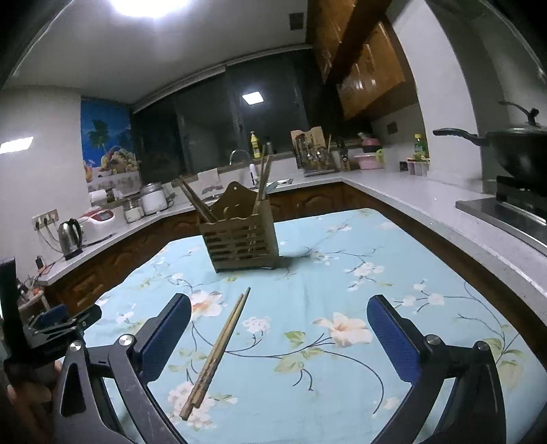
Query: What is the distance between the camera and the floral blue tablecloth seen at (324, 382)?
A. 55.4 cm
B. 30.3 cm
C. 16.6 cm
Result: C
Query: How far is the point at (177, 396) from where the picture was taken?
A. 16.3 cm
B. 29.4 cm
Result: A
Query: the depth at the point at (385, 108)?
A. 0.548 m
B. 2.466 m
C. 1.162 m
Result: C
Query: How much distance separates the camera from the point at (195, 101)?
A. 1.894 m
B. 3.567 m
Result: A
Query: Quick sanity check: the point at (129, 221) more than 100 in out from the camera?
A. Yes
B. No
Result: B
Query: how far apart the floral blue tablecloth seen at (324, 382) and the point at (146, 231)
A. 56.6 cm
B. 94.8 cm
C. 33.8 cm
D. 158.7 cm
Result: D
